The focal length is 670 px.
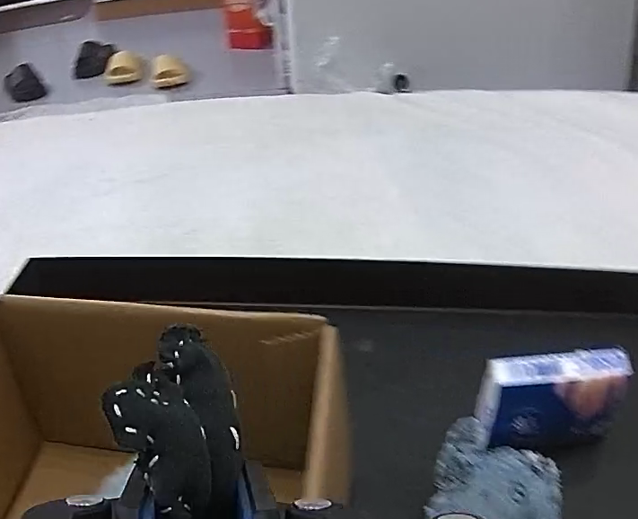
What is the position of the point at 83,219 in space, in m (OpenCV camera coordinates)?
(-0.172, -0.031, 0.473)

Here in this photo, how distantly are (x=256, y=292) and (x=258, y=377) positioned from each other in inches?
4.92

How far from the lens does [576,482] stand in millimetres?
275

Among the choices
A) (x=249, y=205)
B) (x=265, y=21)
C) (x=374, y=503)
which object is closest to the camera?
(x=374, y=503)

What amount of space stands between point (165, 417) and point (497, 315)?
0.279 m

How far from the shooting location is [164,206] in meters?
0.482

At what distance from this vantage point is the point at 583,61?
58.42 inches

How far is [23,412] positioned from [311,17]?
4.207 ft

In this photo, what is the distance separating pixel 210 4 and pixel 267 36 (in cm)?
56.2

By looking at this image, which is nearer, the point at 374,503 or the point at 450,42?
the point at 374,503

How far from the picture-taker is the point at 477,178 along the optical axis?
50.4 cm

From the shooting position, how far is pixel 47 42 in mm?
2180

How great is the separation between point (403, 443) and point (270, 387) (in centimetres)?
8.2

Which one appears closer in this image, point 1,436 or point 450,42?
point 1,436

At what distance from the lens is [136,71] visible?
1.778 metres

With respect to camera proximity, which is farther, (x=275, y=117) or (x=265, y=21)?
(x=265, y=21)

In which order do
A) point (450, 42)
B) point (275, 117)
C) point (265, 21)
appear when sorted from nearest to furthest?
point (275, 117)
point (450, 42)
point (265, 21)

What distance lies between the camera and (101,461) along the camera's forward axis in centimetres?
27.4

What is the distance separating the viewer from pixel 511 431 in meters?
0.278

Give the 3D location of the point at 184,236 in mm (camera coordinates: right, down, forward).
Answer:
(-92, -16, 451)

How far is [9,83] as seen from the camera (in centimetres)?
174.7

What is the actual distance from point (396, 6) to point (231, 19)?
697 millimetres

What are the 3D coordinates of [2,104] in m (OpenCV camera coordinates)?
(-0.895, -0.465, 1.742)
